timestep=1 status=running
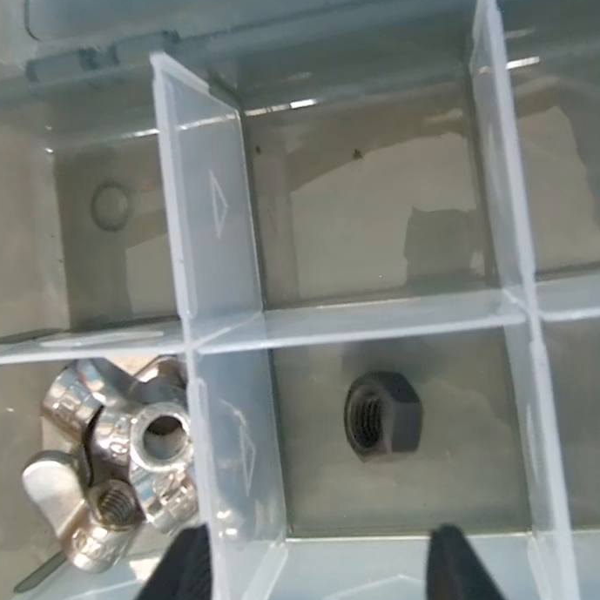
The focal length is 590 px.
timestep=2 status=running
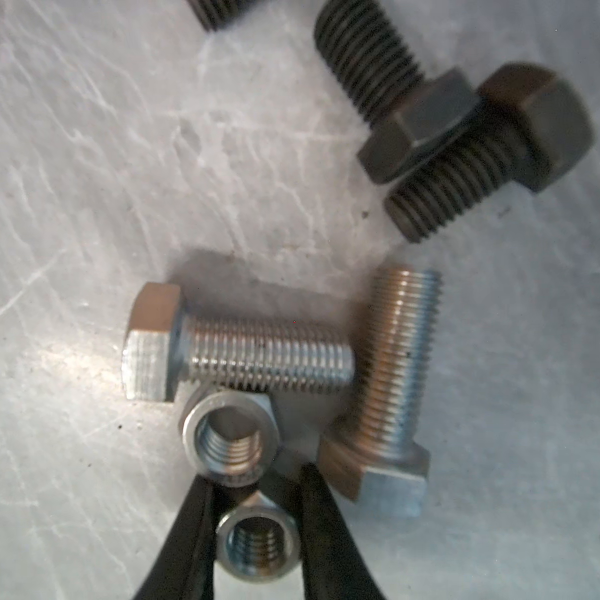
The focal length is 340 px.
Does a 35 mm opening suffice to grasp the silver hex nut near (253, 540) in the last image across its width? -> Yes.
